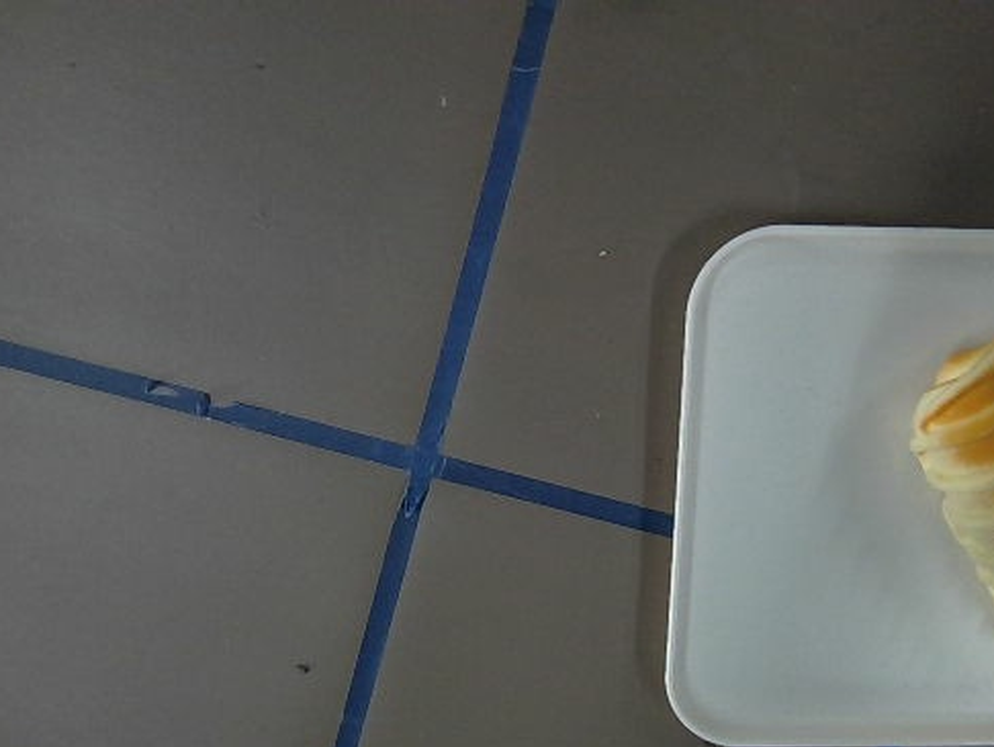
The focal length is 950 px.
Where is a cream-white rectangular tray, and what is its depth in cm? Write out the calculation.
Position in the image: (835, 623)
Edge pixels: (927, 230), (927, 743)
Span in pixels = 743 - 230 = 513 px
Actual span: about 22.0 cm
Depth = focal length * actual span / span in pixels = 950 * 22.0 / 513 = 40.7 cm
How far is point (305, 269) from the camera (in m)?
0.362
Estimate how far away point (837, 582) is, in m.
0.404
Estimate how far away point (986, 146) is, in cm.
35.8
